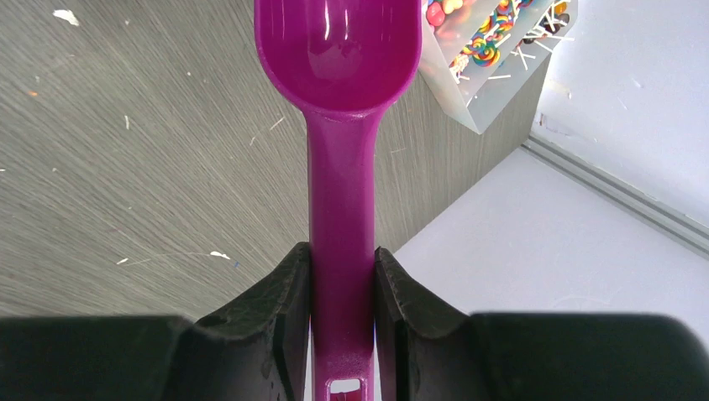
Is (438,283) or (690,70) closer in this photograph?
(690,70)

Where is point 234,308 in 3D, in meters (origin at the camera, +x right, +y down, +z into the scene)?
(-0.026, 0.024, 0.078)

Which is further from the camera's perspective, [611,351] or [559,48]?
[559,48]

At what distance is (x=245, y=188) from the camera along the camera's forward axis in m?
0.332

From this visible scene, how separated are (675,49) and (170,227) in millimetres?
610

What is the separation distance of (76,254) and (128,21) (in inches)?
6.83

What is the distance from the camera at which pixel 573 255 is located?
60.2cm

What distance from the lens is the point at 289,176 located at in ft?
1.181

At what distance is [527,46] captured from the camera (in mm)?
431

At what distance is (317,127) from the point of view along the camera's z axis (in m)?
0.116

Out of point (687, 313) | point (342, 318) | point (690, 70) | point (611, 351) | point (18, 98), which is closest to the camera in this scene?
point (611, 351)

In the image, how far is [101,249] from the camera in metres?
0.275

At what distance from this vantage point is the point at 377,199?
49.6 centimetres

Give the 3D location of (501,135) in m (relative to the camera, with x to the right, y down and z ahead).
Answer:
(0.252, -0.112, 0.627)

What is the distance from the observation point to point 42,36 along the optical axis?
7.20 inches

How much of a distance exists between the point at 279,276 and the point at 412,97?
0.349 m

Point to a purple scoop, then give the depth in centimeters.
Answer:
[338, 49], 13.4 centimeters

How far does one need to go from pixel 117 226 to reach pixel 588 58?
64.1 centimetres
